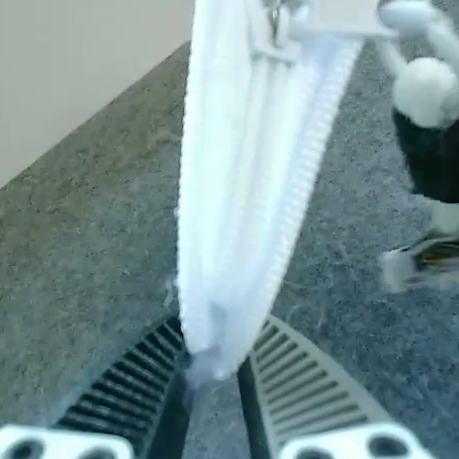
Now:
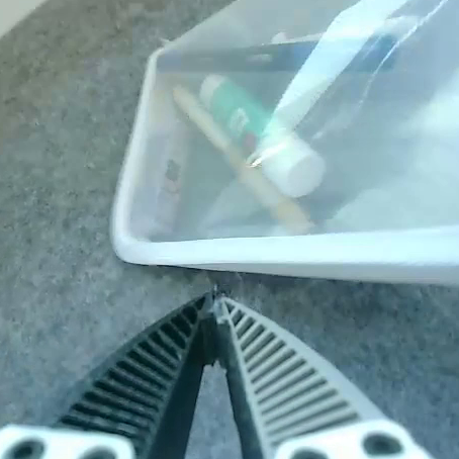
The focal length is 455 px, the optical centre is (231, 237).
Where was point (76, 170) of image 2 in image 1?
[113, 275]
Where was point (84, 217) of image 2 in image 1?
[120, 319]
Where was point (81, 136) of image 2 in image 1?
[117, 245]
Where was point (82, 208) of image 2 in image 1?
[118, 311]
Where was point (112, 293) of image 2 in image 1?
hidden
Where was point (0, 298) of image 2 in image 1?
[44, 395]
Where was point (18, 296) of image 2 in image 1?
[61, 393]
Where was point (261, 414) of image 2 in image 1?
on the gripper
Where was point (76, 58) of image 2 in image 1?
[112, 174]
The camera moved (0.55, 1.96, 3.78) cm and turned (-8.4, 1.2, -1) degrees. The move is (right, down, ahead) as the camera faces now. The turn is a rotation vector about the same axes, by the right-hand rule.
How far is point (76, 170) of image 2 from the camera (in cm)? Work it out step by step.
Same point in image 1: (113, 275)
Lens distortion: small
With the camera's turn undone = (113, 275) rotated by (8.4, -1.2, 1) degrees = (103, 206)
Parallax in y = 206 − 170 = 36 px
Pixels from centre = 206 − 237 = -31 px
Depth = (focal length × move down − pixels from centre × move ahead) / parallax = (455 × 1.96 − (-31) × 3.78) / 36 = (891.8 − (-117.18)) / 36 = 1008.98 / 36 = 28.0 cm
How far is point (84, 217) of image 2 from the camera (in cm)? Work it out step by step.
Same point in image 1: (120, 319)
Lens distortion: small
With the camera's turn undone = (120, 319) rotated by (8.4, -1.2, 1) degrees = (111, 250)
Parallax in y = 250 − 217 = 33 px
Pixels from centre = 250 − 237 = 13 px
Depth = (focal length × move down − pixels from centre × move ahead) / parallax = (455 × 1.96 − 13 × 3.78) / 33 = (891.8 − 49.14) / 33 = 842.66 / 33 = 25.5 cm
